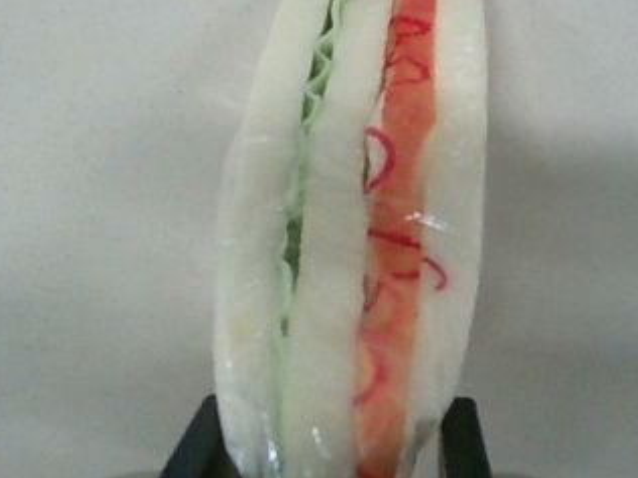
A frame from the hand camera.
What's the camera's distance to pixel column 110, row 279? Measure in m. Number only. 0.225
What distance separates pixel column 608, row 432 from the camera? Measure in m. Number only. 0.225
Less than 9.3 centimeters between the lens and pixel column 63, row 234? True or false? false
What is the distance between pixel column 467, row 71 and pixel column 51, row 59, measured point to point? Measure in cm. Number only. 11.5
